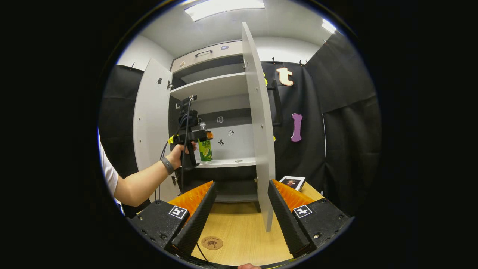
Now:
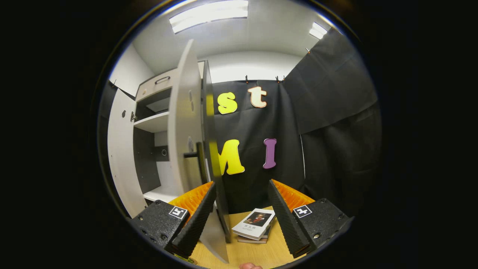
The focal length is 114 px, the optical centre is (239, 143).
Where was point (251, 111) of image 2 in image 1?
[280, 88]
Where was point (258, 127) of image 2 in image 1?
[287, 102]
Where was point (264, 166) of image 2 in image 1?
[292, 138]
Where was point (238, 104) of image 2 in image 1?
[268, 81]
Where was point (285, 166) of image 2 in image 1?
[309, 141]
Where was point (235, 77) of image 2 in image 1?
[263, 58]
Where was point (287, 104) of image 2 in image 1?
[310, 86]
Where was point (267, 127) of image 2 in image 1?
[295, 103]
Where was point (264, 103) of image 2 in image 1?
[291, 82]
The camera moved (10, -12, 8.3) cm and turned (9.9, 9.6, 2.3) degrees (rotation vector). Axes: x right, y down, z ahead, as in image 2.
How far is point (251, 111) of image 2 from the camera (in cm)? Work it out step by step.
Match in image 1: (280, 88)
Lens distortion: too large to triangulate
Depth ≈ 92.1 cm
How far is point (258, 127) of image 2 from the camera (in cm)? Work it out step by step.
Match in image 1: (287, 102)
Lens distortion: too large to triangulate
Depth ≈ 93.1 cm
